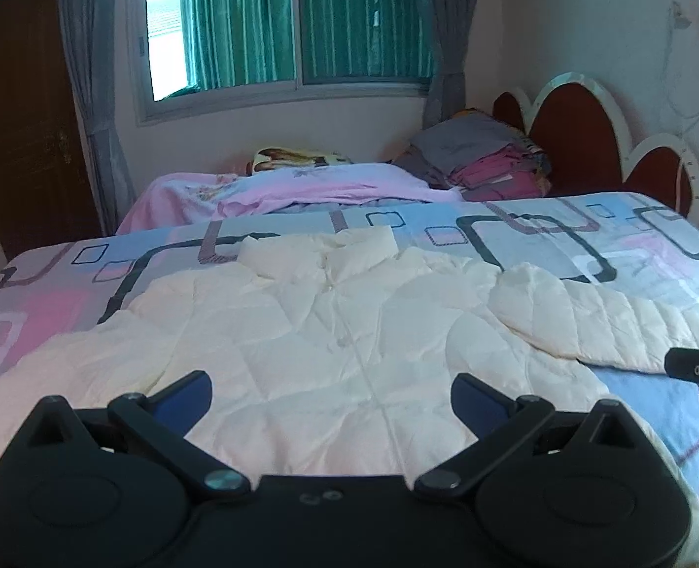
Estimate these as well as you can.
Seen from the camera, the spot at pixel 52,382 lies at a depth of 29.7 cm.
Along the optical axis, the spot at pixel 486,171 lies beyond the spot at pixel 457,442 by 120.6 cm.
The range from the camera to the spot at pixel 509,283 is 46.4 cm.
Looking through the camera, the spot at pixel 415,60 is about 186.4 cm away.
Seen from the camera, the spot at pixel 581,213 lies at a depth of 74.9 cm.
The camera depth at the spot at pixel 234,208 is 80.4 cm.
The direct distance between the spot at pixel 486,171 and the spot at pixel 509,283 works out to 118.7 cm.
